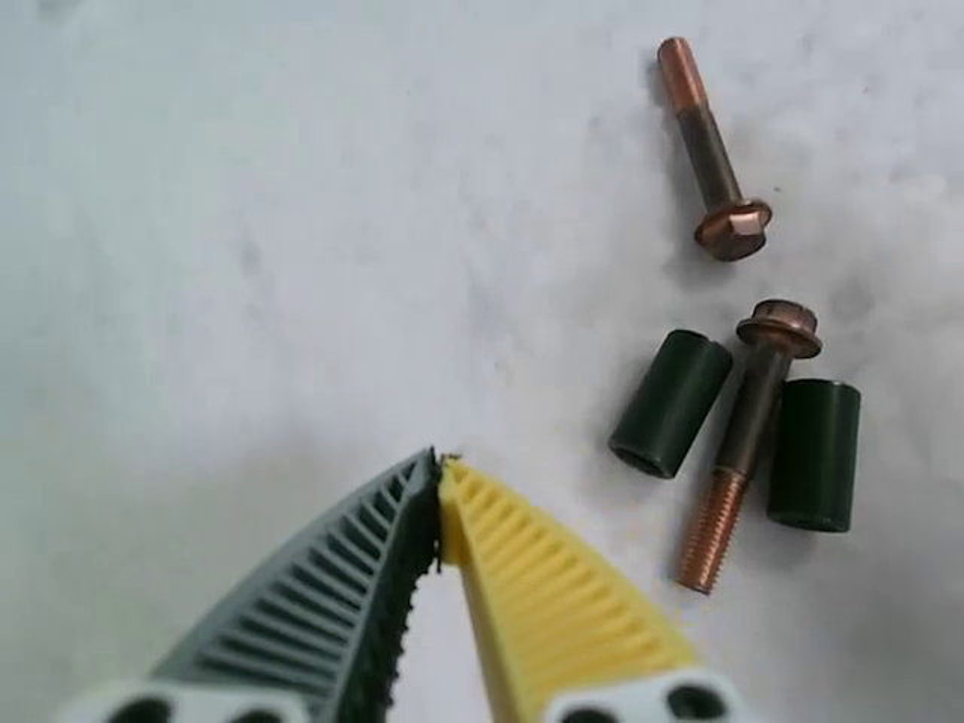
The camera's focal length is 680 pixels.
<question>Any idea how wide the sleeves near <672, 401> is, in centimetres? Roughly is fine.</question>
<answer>about 2 centimetres</answer>
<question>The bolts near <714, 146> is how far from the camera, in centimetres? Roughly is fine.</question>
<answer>about 19 centimetres</answer>
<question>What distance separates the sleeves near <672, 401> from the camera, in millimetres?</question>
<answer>about 164 millimetres</answer>
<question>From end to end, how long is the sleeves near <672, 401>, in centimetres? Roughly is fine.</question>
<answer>about 4 centimetres</answer>
